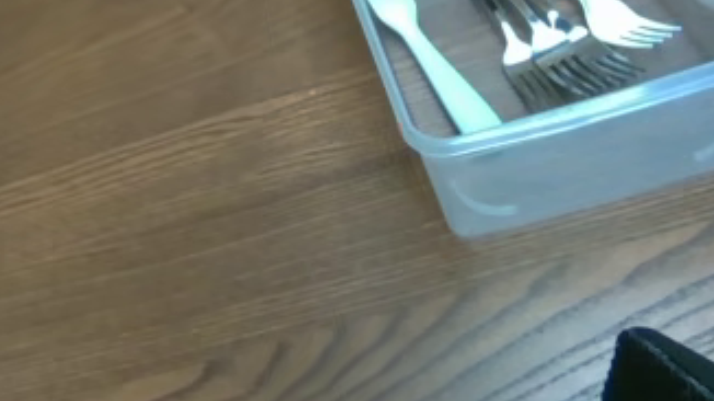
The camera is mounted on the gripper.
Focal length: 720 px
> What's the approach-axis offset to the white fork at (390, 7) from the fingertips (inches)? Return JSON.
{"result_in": 14.5}
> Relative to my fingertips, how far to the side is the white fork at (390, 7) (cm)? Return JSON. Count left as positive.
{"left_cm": -8.0}
